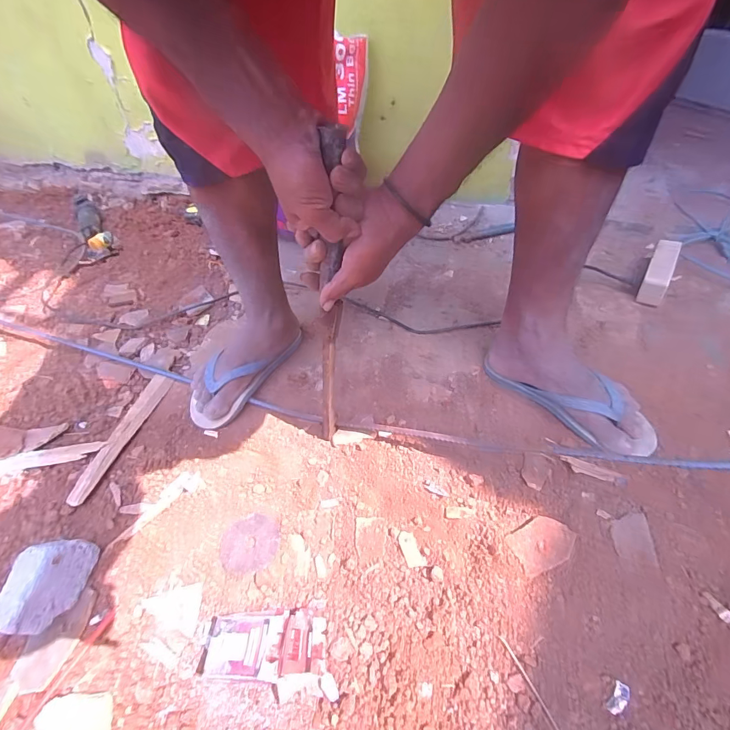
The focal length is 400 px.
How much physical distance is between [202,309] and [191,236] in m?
0.390

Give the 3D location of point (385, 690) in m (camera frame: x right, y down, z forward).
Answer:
(0.020, 0.318, 0.391)

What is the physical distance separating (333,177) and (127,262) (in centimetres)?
95.9

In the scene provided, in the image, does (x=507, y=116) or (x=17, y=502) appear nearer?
(x=507, y=116)

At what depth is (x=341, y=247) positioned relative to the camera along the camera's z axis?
0.422m

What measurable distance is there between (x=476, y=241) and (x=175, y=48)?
791mm

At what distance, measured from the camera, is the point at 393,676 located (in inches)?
15.63

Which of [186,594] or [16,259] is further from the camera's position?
[16,259]

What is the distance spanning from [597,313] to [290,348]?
0.589 meters

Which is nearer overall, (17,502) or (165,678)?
(165,678)

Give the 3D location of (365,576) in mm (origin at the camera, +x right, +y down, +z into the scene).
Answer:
(1, 250, 474)

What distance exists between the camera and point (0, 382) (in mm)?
796

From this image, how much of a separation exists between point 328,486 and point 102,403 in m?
0.470

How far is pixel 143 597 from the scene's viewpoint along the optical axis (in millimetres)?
478

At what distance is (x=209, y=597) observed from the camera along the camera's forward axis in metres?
0.481

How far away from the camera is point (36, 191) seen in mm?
1525

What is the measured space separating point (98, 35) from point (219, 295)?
2.785ft

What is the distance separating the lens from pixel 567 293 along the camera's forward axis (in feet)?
1.812

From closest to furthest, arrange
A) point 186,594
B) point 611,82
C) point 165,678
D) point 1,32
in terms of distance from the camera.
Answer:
point 611,82 < point 165,678 < point 186,594 < point 1,32

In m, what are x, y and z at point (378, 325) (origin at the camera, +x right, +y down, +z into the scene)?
(0.027, -0.079, 0.805)

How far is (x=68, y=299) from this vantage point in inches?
38.50

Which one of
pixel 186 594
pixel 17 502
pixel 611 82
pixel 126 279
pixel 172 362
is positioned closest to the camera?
pixel 611 82

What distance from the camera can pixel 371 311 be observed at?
83.2 centimetres
